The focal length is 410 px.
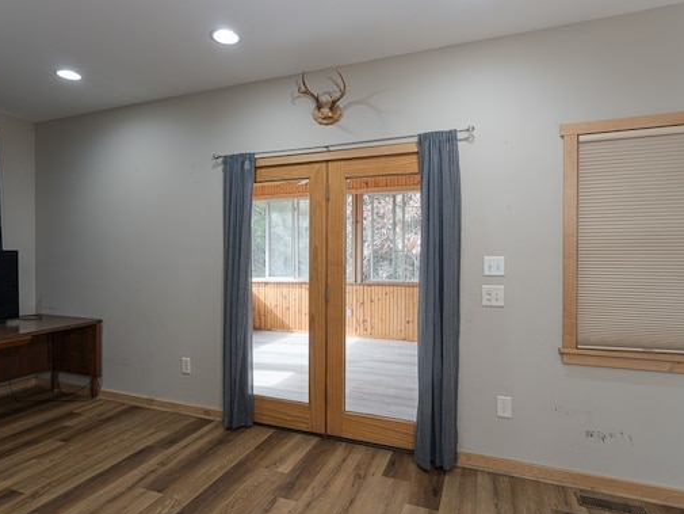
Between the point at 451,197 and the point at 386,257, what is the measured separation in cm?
65

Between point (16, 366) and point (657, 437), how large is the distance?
5101mm

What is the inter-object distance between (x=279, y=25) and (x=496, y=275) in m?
2.02

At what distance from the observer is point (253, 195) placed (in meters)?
3.19

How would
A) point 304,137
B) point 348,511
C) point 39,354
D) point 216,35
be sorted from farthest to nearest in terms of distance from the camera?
1. point 39,354
2. point 304,137
3. point 216,35
4. point 348,511

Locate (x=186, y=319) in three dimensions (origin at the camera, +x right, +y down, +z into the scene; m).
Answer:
(-1.35, 0.54, 3.44)

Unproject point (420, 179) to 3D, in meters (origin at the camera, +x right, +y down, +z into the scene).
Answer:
(0.52, -0.51, 2.71)

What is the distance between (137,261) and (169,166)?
911mm

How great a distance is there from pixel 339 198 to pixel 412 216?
54 centimetres

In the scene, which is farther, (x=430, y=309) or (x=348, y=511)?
(x=430, y=309)

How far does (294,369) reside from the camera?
10.3 ft

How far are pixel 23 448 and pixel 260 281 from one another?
200cm

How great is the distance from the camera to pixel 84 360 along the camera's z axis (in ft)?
12.4

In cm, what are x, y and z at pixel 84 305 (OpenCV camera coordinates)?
(-252, 48, 388)

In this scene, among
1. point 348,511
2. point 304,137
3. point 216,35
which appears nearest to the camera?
point 348,511

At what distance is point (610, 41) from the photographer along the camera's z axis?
2.42 meters

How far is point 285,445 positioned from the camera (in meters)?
2.87

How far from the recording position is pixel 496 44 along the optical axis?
2617 mm

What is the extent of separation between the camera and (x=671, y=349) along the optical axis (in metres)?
2.30

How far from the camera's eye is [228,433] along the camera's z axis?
3068 millimetres

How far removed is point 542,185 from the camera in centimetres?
252

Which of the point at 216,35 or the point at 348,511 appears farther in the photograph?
the point at 216,35
